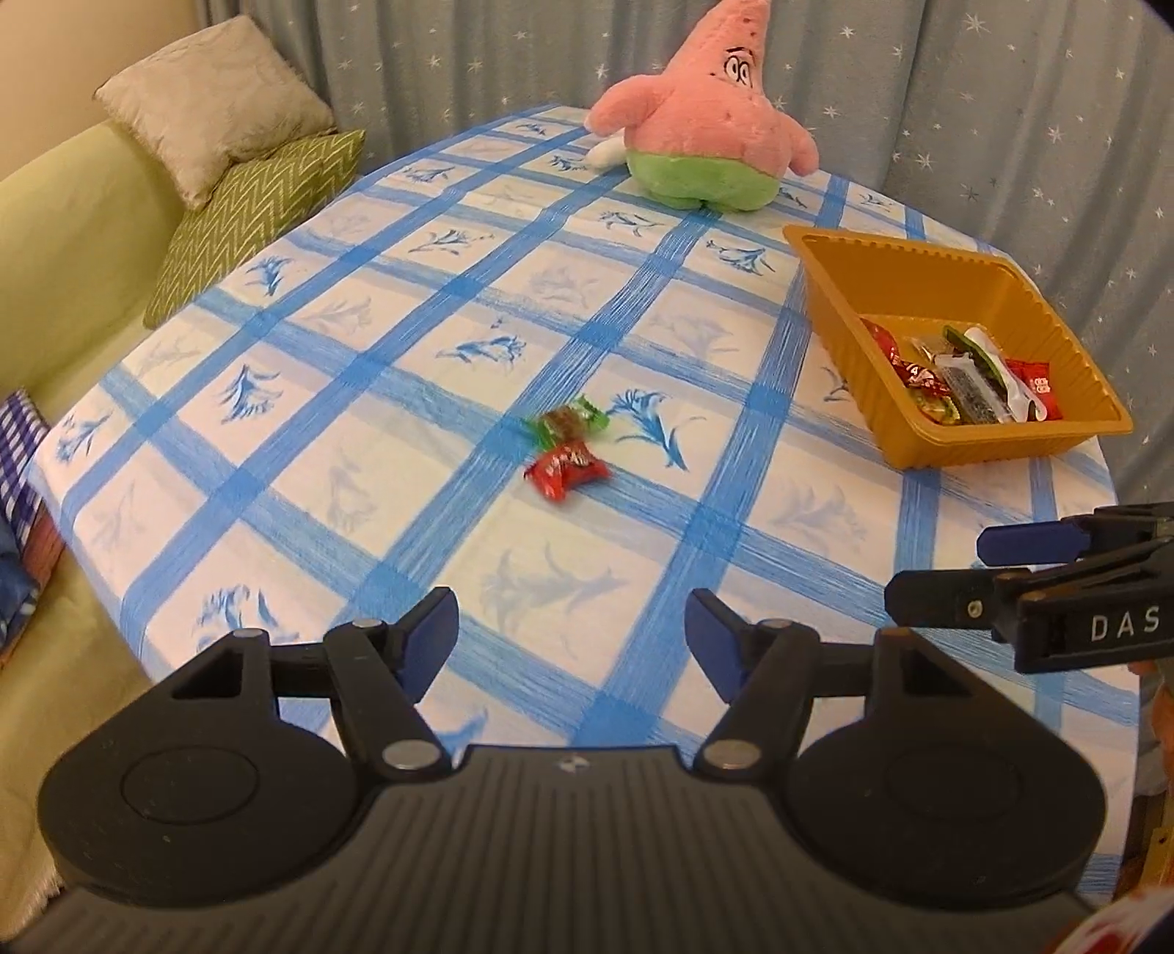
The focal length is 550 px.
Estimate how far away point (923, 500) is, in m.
0.289
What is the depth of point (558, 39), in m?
0.704
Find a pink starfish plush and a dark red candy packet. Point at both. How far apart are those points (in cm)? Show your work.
Pink starfish plush: pixel (703, 130), depth ≈ 41.3 cm
Dark red candy packet: pixel (564, 468), depth ≈ 27.8 cm
Gap across the image ≈ 32.2 cm
Depth gap = 41.3 - 27.8 = 13.5 cm
Total distance = √(gap across the image² + depth gap²) = √(32.2² + 13.5²) = 34.9 cm
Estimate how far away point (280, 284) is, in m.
0.401
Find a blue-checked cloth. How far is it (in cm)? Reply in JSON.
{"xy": [315, 448], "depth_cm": 29.4}
